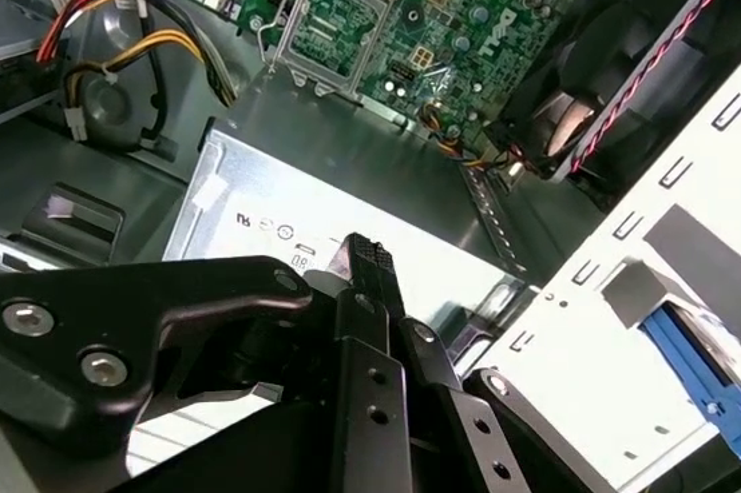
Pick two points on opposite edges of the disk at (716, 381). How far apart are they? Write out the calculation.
Actual size ≈ 2.6 cm
Edges: (692, 401), (730, 371)
Apparent size = √((730 - 692)² + (401 - 371)²) = 48 px
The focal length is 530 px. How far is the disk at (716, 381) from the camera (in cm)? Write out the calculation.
Distance from the camera = focal length · actual size / apparent size = 530 · 2.6 / 48 = 28.7 cm
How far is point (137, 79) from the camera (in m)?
0.323
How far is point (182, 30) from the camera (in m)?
0.289
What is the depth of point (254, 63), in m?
0.315
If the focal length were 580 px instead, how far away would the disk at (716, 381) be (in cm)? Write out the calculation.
Distance from the camera = focal length · actual size / apparent size = 580 · 2.6 / 48 = 31.4 cm
